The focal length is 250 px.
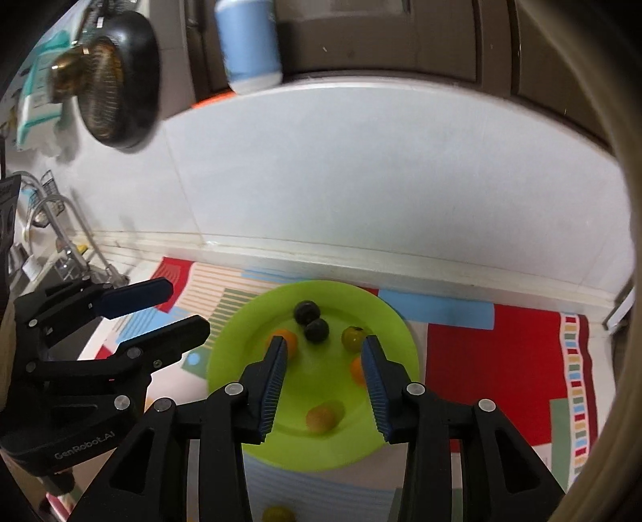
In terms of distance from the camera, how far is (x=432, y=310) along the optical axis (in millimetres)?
278

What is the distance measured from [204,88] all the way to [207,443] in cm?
38.2

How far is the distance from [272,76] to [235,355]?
0.994 ft

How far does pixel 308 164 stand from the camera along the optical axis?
0.23 metres

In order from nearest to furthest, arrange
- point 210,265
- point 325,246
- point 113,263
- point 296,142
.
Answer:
point 296,142, point 325,246, point 210,265, point 113,263

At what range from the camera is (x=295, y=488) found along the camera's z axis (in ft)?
0.52

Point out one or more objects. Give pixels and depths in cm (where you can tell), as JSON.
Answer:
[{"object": "colourful mat", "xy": [482, 353], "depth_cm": 23.3}, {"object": "yellow-green fruit", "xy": [353, 337], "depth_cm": 24.3}, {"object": "lime-green plate", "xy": [321, 450], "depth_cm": 17.6}, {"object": "tap", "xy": [59, 232]}, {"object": "small yellow fruit", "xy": [277, 514]}, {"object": "tan fruit", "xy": [321, 418], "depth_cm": 18.7}]

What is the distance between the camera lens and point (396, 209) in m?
0.24

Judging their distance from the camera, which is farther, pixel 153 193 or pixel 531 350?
pixel 153 193

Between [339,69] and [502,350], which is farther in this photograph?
[502,350]

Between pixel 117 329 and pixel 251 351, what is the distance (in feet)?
0.81

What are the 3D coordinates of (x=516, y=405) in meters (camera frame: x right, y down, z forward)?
(0.210, 0.142, 0.182)

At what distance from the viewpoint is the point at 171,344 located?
3.97 inches

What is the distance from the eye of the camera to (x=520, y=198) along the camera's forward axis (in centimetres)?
18.3

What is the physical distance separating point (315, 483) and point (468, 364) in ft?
0.66

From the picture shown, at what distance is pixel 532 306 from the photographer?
0.25m

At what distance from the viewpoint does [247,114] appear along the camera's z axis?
7.95 inches

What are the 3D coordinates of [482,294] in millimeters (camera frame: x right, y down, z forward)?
(196, 24, 263)
